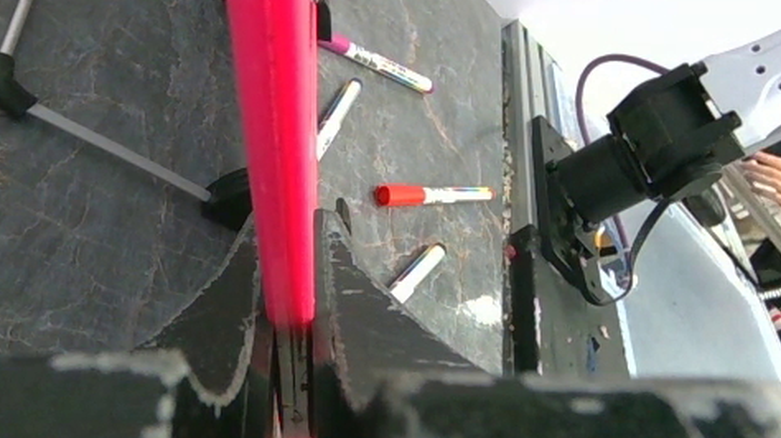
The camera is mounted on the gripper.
### Lateral shift needed to align the end effector with the marker at [340, 46]? Reply in plain English.
The left-right offset of the marker at [340, 46] with respect to the end effector is 2.5 cm to the right.

### Give me the range from the camera to the marker at [340, 46]. Reply in plain English.
The marker at [340, 46] appears at a camera distance of 46.1 cm.

